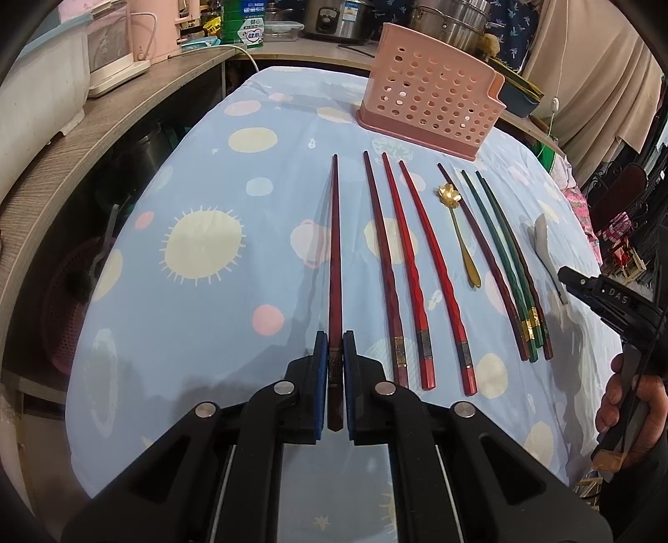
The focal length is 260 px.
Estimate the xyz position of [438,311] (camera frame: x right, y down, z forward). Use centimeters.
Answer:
(7.5, 3.0, 17.5)

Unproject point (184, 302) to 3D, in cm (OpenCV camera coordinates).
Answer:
(-9.7, 2.0, 14.4)

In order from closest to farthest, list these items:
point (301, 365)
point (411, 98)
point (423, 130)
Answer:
point (301, 365) → point (411, 98) → point (423, 130)

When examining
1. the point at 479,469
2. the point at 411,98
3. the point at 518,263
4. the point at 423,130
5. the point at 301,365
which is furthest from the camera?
the point at 423,130

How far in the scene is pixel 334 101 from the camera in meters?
0.319

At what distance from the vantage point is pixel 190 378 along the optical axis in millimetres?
122

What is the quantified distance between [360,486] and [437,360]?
96 mm

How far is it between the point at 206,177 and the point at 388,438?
23.3 cm

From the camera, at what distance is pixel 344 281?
0.570 feet

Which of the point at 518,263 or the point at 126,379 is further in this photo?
the point at 518,263

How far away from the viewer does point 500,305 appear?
18.9 centimetres

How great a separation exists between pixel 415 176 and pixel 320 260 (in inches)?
6.09

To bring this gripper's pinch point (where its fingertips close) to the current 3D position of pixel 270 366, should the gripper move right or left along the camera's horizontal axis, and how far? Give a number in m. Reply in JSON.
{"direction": "left", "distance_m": 0.036}

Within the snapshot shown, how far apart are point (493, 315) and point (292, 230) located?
0.177 meters

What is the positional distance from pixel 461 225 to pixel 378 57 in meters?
0.222

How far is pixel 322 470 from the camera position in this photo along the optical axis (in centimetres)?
11.0

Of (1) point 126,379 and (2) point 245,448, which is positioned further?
(1) point 126,379

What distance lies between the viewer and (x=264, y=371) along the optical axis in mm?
134

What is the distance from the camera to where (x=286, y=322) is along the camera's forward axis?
0.498 ft

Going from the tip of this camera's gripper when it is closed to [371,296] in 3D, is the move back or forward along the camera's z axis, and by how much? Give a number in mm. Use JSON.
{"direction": "forward", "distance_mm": 41}

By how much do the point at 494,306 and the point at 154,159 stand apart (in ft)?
2.021

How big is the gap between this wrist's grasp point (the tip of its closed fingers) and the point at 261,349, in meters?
0.045

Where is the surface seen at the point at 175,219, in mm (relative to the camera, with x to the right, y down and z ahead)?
(-127, -41, 173)

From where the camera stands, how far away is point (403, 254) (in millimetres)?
196

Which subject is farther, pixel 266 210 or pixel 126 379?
pixel 266 210

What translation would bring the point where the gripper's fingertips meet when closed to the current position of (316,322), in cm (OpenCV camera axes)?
(-1.1, -0.3, 2.5)

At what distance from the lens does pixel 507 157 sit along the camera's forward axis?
0.373 m
